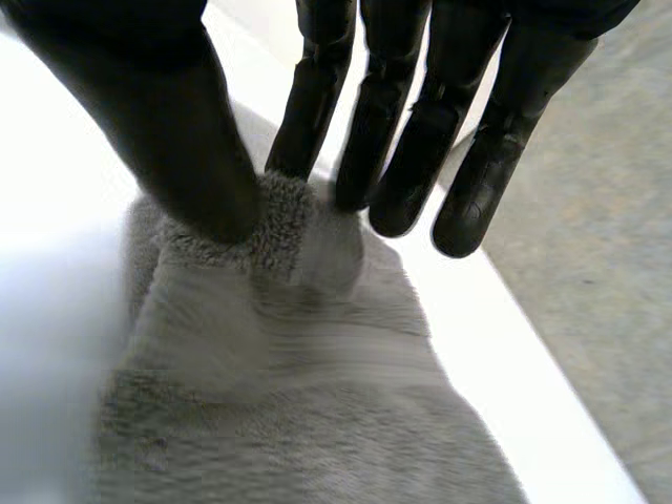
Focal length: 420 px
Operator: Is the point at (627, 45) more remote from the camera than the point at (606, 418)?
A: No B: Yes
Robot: B
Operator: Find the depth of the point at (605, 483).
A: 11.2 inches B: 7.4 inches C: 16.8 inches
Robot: C
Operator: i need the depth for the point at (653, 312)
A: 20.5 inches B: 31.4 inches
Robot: A
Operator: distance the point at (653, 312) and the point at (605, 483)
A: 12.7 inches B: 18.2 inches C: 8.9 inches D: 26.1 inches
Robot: C
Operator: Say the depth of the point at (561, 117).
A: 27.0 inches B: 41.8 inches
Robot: A
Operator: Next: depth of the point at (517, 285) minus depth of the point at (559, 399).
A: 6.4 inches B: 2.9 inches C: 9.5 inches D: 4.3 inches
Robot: A
